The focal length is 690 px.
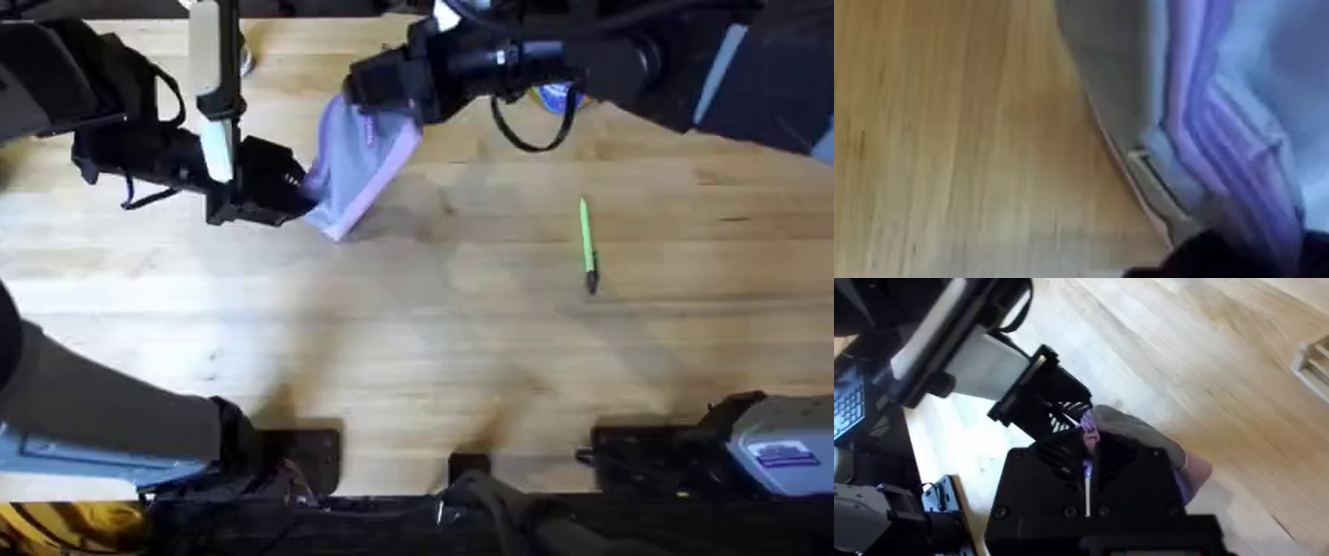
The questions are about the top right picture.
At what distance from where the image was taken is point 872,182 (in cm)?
28.9

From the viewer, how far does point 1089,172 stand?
27.8 centimetres

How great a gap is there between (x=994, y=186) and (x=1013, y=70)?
49 mm

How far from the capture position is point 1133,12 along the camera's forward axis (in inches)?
5.82

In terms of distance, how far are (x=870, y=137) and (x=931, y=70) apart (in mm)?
38

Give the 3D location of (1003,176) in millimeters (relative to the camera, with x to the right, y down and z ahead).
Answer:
(-31, 16, 282)

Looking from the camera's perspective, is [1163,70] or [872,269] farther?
[872,269]

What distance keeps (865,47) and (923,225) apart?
0.268 ft

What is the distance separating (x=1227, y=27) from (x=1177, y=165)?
3.2 centimetres

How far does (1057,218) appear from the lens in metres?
0.275

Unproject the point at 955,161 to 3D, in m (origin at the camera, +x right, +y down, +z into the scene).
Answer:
(-0.051, 0.010, 0.286)

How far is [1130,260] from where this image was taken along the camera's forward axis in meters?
0.268

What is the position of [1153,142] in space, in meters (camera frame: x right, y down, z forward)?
(0.016, 0.001, 0.157)

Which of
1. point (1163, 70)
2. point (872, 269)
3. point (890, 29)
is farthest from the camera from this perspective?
point (890, 29)

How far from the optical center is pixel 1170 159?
157 millimetres

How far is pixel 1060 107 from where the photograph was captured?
286mm

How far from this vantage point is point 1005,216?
0.278 meters

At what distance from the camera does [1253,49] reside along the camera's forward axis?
0.153 metres

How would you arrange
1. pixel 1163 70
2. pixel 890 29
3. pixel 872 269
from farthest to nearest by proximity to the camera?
pixel 890 29, pixel 872 269, pixel 1163 70

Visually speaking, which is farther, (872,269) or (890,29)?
(890,29)

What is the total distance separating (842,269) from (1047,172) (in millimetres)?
93

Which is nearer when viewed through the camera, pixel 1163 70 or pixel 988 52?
pixel 1163 70

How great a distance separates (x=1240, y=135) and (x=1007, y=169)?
145 mm
